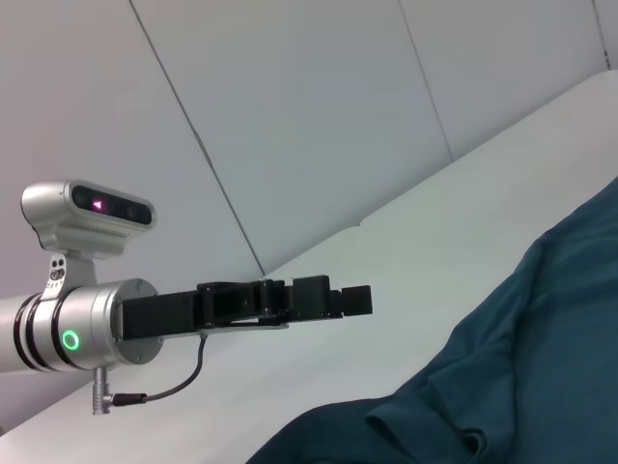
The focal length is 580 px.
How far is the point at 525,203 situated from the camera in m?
0.71

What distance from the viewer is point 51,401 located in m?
0.77

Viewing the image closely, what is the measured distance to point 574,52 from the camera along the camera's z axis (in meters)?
1.07

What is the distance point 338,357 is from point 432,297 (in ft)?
0.38

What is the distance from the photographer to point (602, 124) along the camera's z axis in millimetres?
846

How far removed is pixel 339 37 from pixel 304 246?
1.044ft

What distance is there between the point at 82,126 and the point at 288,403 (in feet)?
1.48

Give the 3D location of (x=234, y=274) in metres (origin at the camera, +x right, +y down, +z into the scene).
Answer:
(-0.120, 0.059, 0.871)

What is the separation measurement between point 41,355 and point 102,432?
288 millimetres

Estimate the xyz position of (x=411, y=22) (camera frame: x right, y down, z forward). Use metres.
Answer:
(0.153, -0.332, 0.926)

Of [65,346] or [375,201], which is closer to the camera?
[65,346]

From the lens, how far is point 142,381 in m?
0.71

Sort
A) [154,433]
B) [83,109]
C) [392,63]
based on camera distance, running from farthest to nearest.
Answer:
[392,63], [83,109], [154,433]

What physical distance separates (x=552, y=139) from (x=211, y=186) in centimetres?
50.8

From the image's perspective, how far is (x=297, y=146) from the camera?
87.9 cm

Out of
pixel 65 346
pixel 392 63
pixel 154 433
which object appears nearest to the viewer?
pixel 65 346

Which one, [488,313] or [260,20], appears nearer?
[488,313]

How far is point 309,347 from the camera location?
611 millimetres

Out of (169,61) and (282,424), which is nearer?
(282,424)

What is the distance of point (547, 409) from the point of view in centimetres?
37.7

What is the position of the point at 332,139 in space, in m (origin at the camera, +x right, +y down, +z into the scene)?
(0.028, -0.146, 0.902)

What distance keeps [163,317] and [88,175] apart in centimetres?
46.1

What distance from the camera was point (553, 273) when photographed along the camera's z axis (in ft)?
1.68
